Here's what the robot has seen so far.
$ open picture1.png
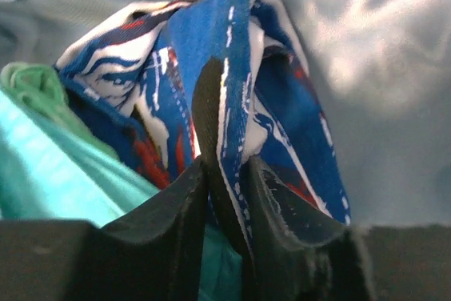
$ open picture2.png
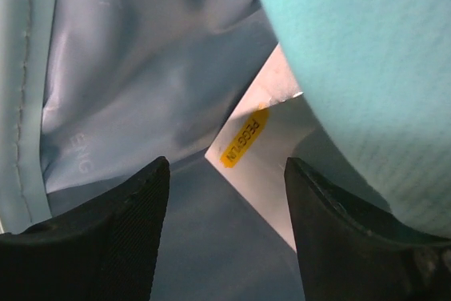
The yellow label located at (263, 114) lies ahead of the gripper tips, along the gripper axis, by 2.0 cm.
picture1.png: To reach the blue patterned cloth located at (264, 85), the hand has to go right.
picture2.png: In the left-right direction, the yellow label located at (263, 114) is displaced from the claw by 1.6 cm to the right.
